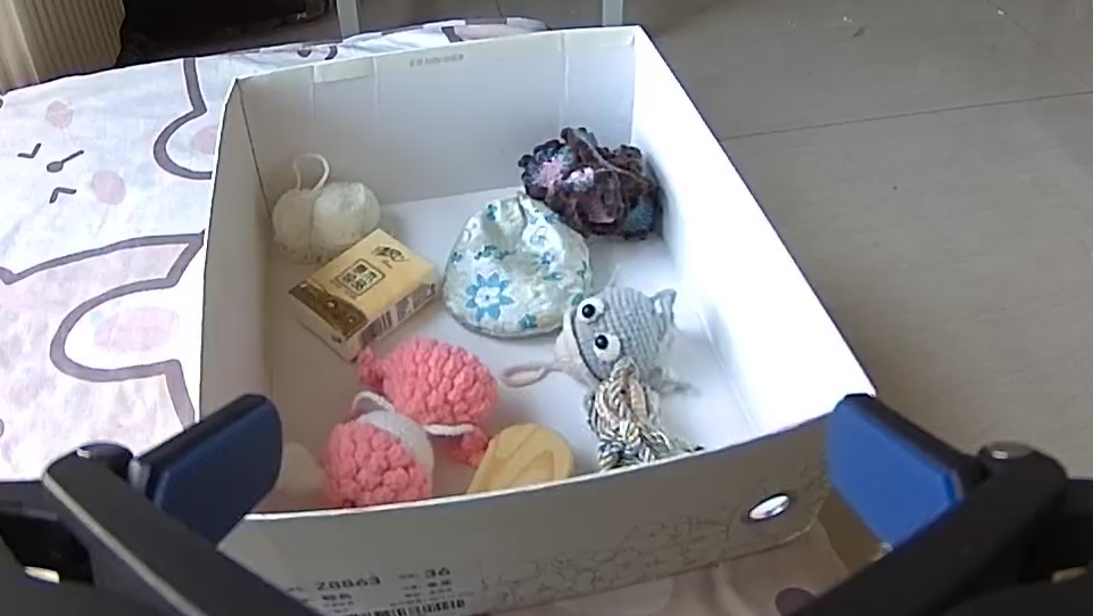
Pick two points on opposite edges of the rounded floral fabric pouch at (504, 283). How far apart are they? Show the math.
Real span ≈ 8.5 cm
Edges: (467, 326), (561, 220)
Span in pixels = √((561 - 467)² + (326 - 220)²) = 142 px
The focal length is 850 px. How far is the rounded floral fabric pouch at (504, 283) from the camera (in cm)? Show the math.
Distance = focal length · real span / span in pixels = 850 · 8.5 / 142 = 50.9 cm
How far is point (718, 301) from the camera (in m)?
0.46
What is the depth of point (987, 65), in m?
1.08
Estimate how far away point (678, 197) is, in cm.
51.1
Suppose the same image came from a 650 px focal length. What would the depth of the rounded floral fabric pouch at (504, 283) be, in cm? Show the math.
Distance = focal length · real span / span in pixels = 650 · 8.5 / 142 = 38.9 cm
